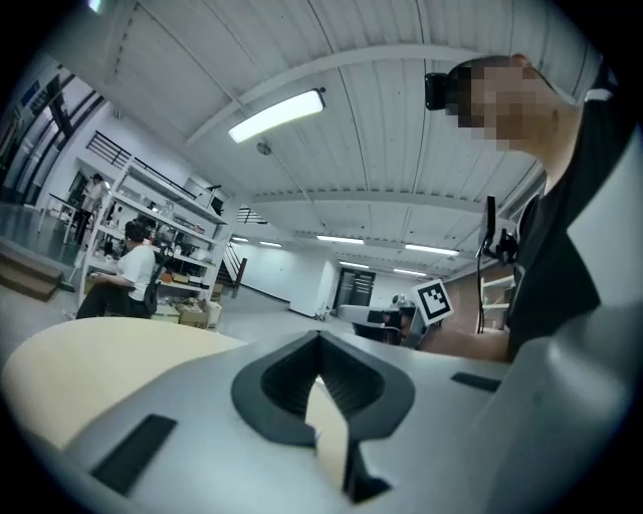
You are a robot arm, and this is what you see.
pixel (x=209, y=269)/pixel (x=222, y=343) farther from lens: Pixel (x=209, y=269).
depth to pixel (x=190, y=346): 1.4 feet.
lens-to-pixel (x=222, y=239) distance: 6.5 feet.
pixel (x=210, y=214) z distance from camera: 5.5 feet.
pixel (x=196, y=228) observed depth: 5.2 feet.
3D distance between pixel (x=210, y=214) and pixel (x=190, y=346): 5.9 feet.
